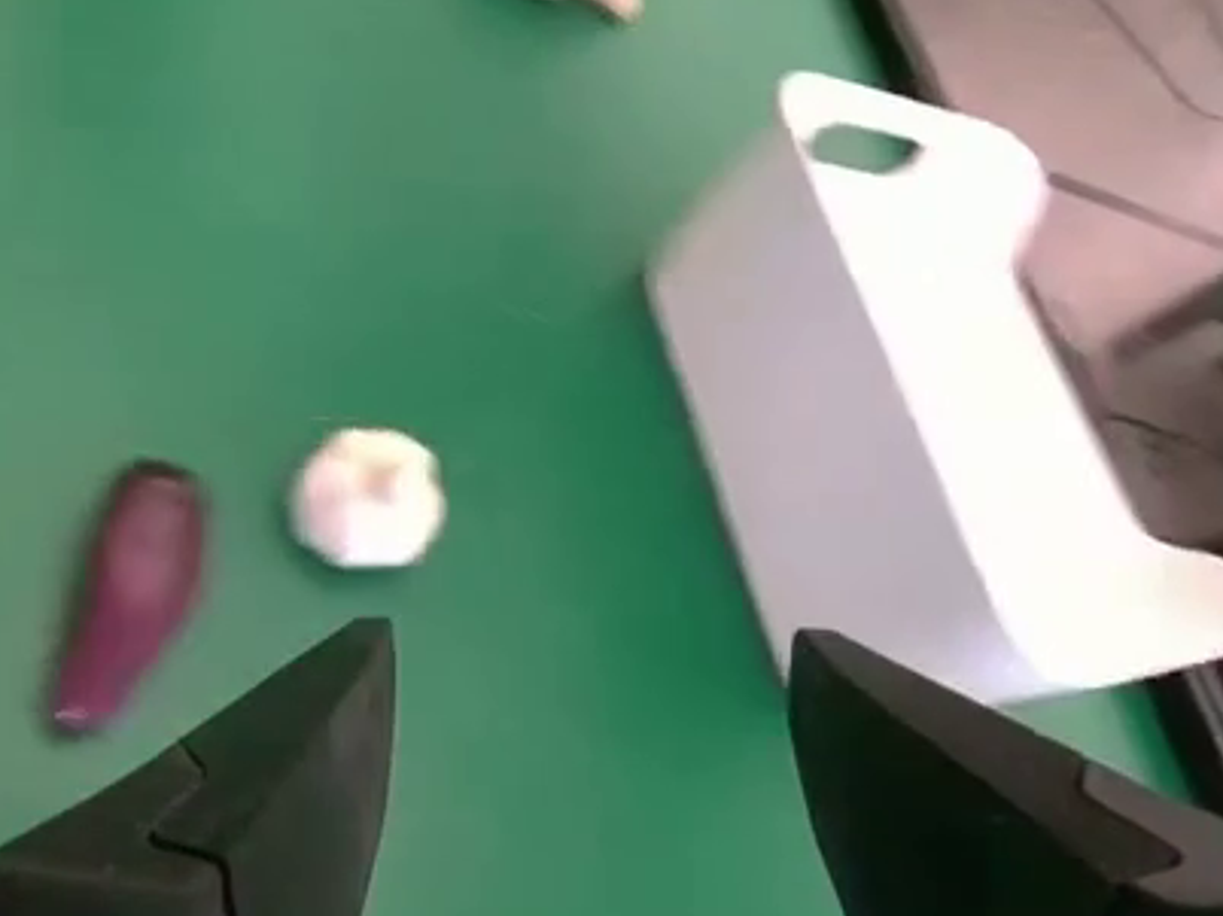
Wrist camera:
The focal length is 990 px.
Prompt: Which direction of camera yaw, right or left, would bring the purple eggplant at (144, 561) closer to the middle of the image?
Response: left

Prompt: Is the horizontal gap from the garlic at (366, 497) to the right edge bigger than half the image width?
Response: yes

Prompt: If the camera rolled a half turn around its lens axis, which side of the image would the purple eggplant be on, right or left?
Response: right

